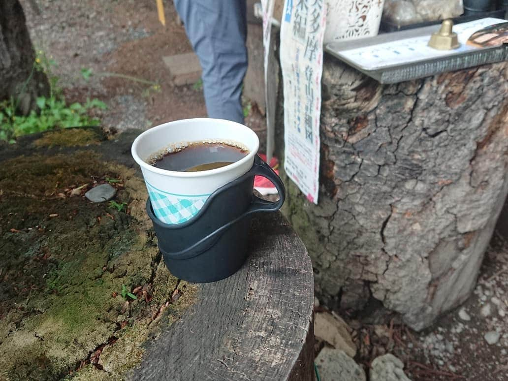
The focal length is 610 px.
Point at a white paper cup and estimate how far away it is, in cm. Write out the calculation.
Position in the image: (189, 185)
Edges: (148, 194), (244, 126)
Apparent span = sqrt((244 - 148)^2 + (194 - 126)^2) = 118 px
Actual span: about 7.1 cm
Depth = focal length * actual span / apparent span = 610 * 7.1 / 118 = 36.7 cm
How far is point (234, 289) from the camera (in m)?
0.38
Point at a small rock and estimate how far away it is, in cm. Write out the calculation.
Position in the image: (334, 333)
Edges: (315, 315), (355, 352)
Apparent span = sqrt((355 - 315)^2 + (352 - 315)^2) = 54 px
Actual span: about 6.0 cm
Depth = focal length * actual span / apparent span = 610 * 6.0 / 54 = 67.8 cm
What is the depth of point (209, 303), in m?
0.37
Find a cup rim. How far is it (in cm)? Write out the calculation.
Position in the image: (197, 173)
Edges: (130, 152), (258, 147)
Apparent span = sqrt((258 - 130)^2 + (152 - 147)^2) = 128 px
Actual span: about 7.5 cm
Depth = focal length * actual span / apparent span = 610 * 7.5 / 128 = 35.7 cm
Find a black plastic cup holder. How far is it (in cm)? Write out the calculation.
Position in the image: (216, 229)
Edges: (171, 270), (276, 174)
Apparent span = sqrt((276 - 171)^2 + (270 - 174)^2) = 142 px
Actual span: about 8.8 cm
Depth = focal length * actual span / apparent span = 610 * 8.8 / 142 = 37.8 cm
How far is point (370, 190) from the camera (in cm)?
56.4
